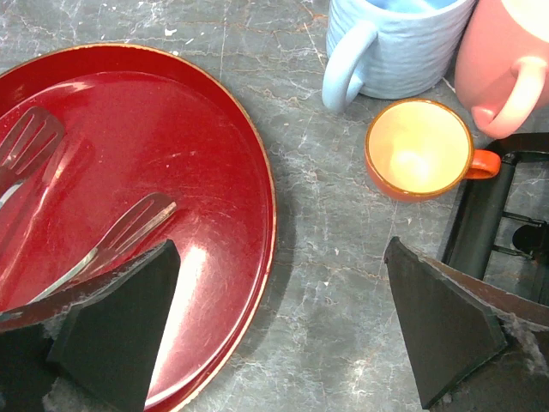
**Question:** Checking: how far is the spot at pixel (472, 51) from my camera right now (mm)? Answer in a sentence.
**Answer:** In this image, the depth of the spot at pixel (472, 51) is roughly 233 mm.

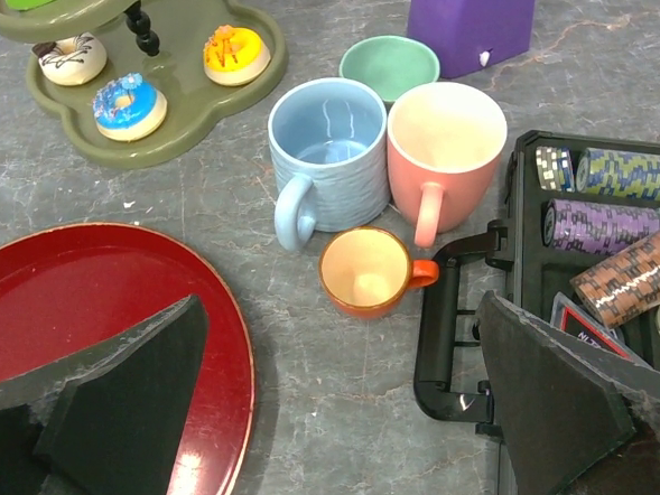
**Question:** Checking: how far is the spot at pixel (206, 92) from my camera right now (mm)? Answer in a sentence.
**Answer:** In this image, the depth of the spot at pixel (206, 92) is roughly 502 mm.

